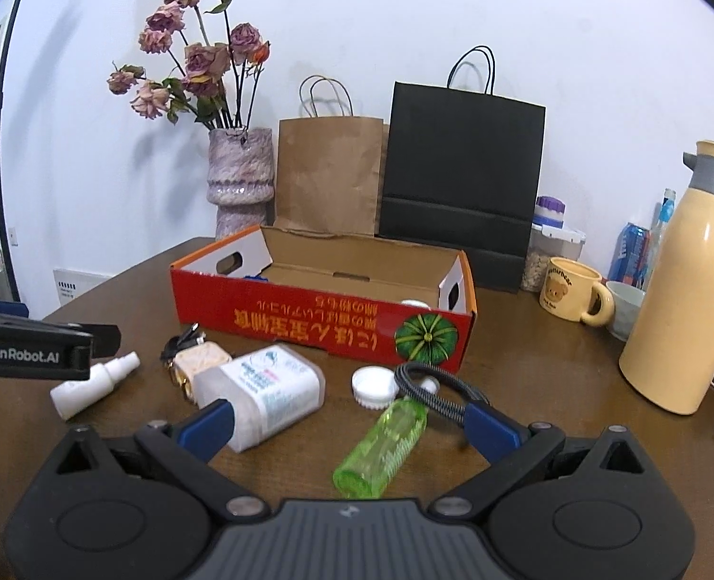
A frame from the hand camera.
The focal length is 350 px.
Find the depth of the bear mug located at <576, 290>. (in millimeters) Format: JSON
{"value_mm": 471}

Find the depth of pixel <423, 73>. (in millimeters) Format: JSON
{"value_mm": 580}

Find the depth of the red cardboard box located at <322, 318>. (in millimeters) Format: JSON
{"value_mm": 341}

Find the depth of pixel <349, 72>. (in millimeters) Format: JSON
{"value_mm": 607}

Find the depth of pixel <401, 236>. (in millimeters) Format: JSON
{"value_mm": 590}

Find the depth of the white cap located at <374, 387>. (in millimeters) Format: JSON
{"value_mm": 290}

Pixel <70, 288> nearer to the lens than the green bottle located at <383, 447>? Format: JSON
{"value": false}

